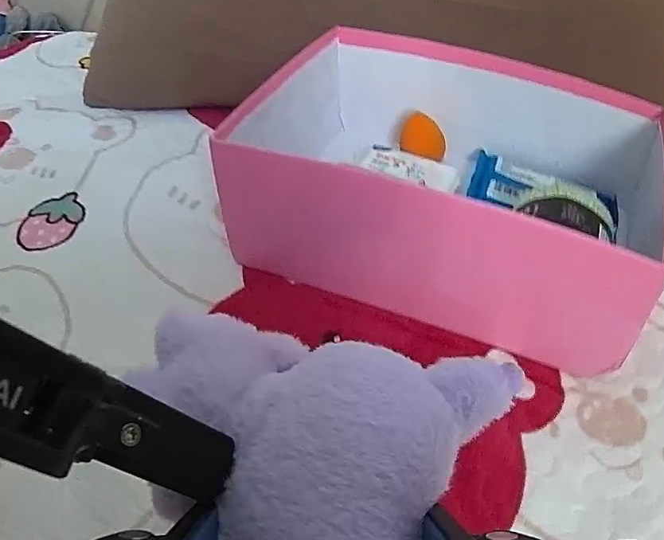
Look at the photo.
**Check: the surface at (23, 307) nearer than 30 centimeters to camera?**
No

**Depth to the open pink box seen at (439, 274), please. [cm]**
About 34.9 centimeters

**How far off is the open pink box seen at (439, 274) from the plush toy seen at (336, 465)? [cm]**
About 24.1 centimeters

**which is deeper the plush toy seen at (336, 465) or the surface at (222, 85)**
The surface at (222, 85)

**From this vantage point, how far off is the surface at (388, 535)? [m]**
About 0.116 meters

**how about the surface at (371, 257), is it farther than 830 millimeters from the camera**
No

